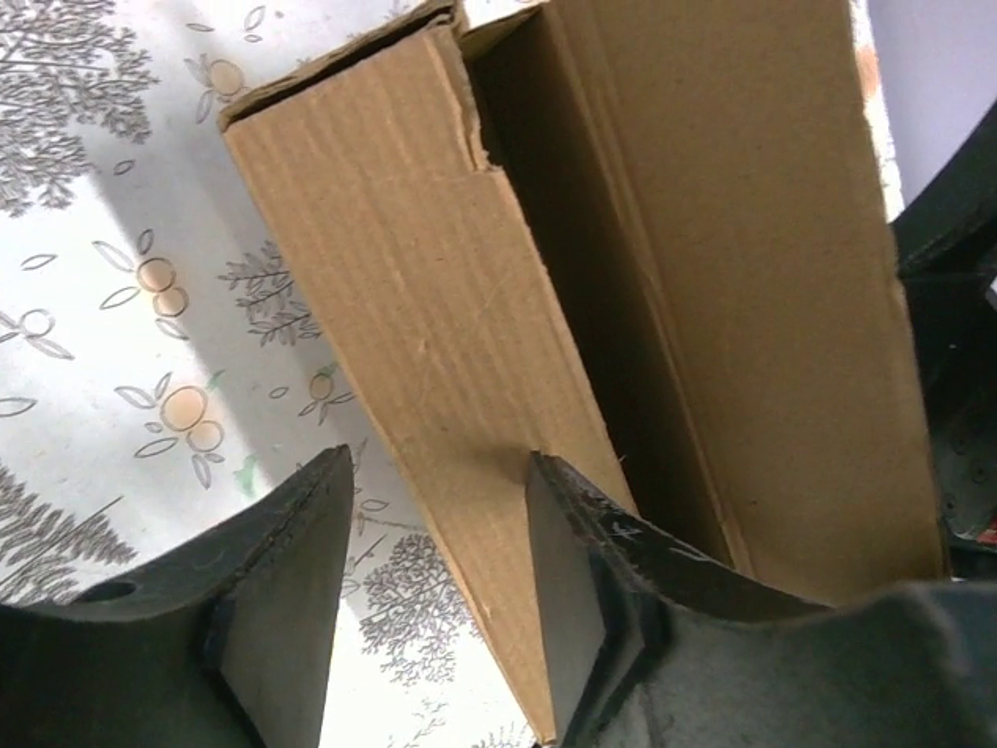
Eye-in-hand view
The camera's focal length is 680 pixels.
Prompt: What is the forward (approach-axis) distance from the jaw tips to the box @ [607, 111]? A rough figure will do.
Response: ~4 centimeters

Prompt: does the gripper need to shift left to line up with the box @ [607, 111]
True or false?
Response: False

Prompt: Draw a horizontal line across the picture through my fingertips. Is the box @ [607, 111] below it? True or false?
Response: False

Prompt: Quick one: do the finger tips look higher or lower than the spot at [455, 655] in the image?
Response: Higher

